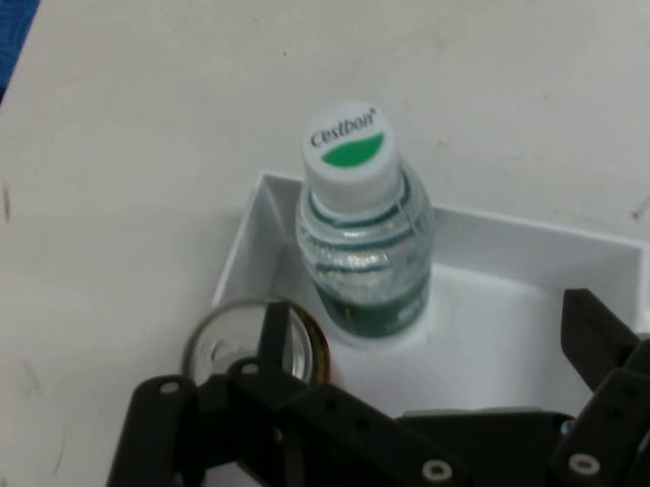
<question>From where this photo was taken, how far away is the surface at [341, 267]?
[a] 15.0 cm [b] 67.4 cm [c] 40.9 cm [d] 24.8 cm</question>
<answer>d</answer>
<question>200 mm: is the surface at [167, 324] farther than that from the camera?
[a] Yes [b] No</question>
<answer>a</answer>
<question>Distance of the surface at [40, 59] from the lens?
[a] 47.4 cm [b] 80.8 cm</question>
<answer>a</answer>
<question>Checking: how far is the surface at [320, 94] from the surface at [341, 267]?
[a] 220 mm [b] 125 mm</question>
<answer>a</answer>
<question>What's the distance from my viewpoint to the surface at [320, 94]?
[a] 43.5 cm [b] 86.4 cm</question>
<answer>a</answer>
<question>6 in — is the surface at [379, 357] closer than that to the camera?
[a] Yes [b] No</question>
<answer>b</answer>
